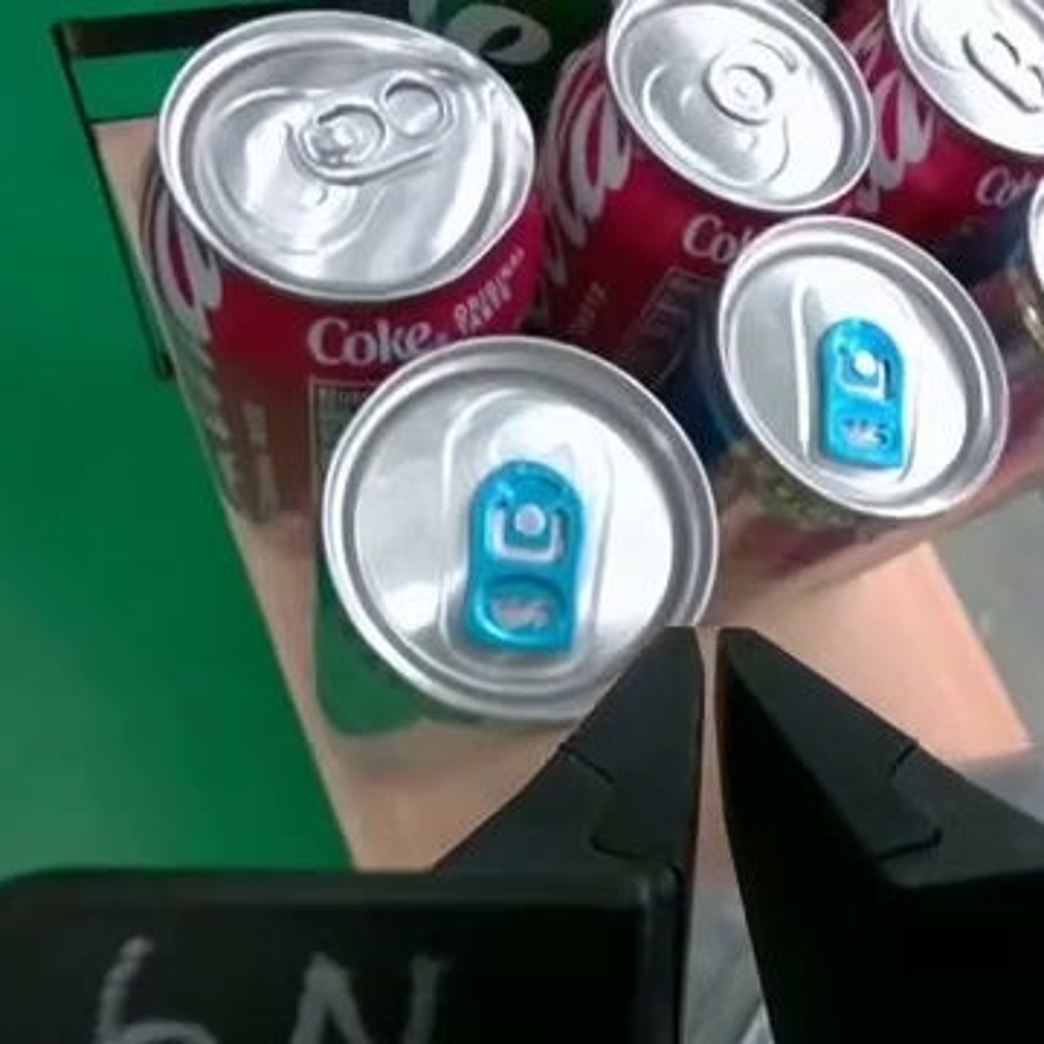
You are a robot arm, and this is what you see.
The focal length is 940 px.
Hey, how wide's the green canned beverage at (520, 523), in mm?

Just about 52 millimetres.

